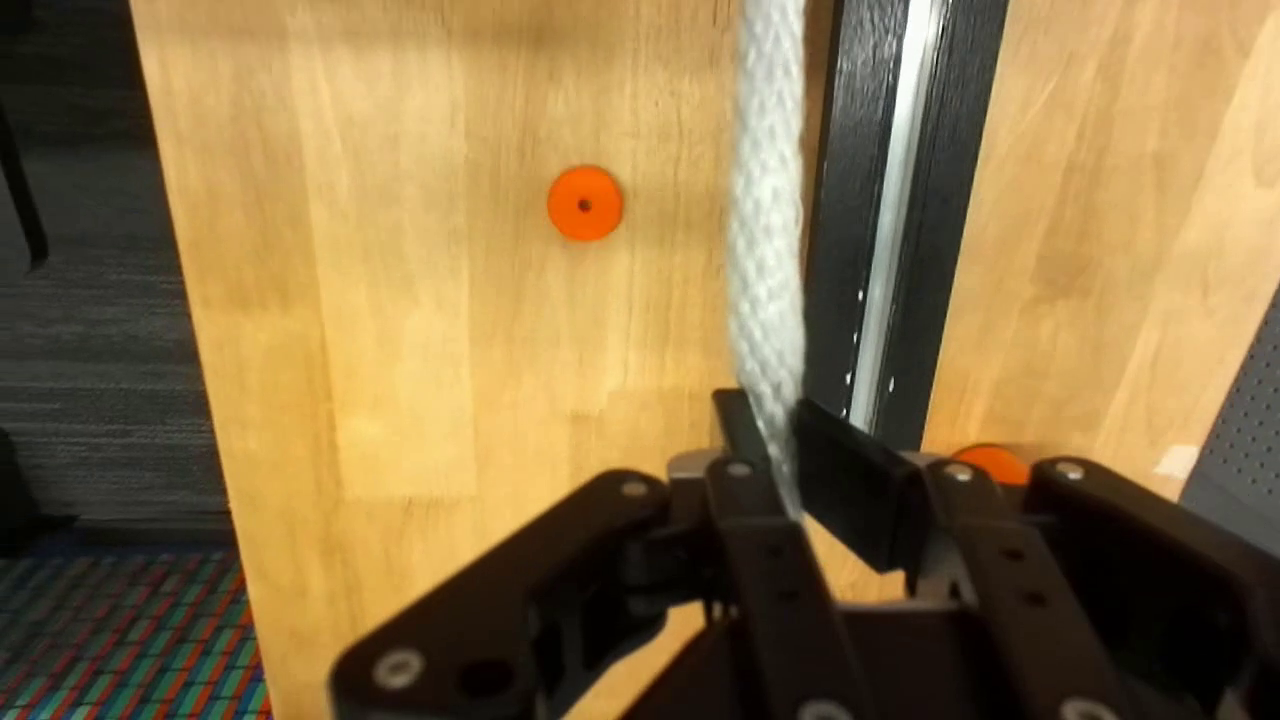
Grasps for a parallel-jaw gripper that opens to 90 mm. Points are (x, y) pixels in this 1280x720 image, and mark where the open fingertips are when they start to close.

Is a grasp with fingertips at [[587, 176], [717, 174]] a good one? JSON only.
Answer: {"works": false, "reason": "finger_hits_object"}

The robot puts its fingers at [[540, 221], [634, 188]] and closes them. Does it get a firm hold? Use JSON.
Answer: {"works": true}

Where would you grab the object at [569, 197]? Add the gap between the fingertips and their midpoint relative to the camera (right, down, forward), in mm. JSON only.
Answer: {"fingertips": [[528, 198], [645, 203]], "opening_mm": 59, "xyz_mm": [-28, -83, 371]}

